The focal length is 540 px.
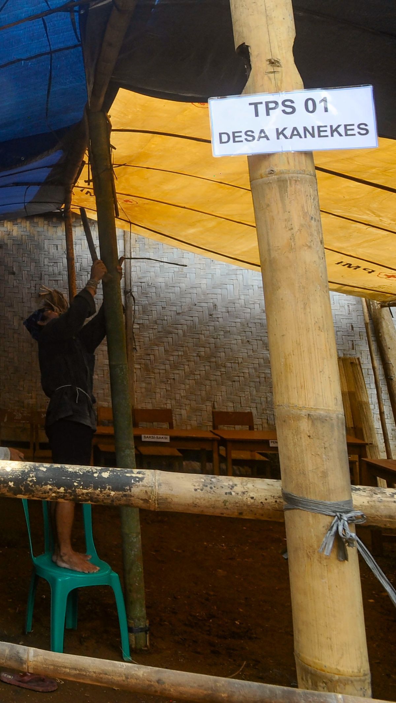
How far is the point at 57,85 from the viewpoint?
94.6 inches

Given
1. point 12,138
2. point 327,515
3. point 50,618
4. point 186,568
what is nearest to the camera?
point 327,515

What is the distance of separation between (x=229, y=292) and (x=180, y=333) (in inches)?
31.0

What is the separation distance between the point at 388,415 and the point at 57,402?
15.8 feet

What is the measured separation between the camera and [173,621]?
2.79 m

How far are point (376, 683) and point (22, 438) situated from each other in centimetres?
503

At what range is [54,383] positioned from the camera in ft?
8.77

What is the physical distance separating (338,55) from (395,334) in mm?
4866

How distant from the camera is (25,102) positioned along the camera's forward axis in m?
2.49

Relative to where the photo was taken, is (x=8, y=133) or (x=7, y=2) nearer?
(x=7, y=2)

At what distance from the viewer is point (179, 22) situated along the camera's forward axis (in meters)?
2.07

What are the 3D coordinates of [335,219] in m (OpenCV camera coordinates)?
(0.93, -0.90, 3.69)

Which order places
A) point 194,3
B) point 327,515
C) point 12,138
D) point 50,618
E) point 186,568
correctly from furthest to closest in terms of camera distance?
point 186,568 > point 12,138 > point 50,618 > point 194,3 > point 327,515

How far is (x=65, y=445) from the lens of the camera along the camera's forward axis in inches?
103

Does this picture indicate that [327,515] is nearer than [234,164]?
Yes

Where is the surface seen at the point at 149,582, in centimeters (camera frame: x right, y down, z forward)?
(-29, 139, 326)

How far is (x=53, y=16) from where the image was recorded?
2115 millimetres

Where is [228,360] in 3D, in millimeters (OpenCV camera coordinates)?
(367, 104, 6594)

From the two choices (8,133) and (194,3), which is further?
(8,133)

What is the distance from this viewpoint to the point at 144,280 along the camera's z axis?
21.4 ft

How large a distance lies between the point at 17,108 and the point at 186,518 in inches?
138

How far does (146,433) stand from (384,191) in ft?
10.3

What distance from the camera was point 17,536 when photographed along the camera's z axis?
12.6 ft
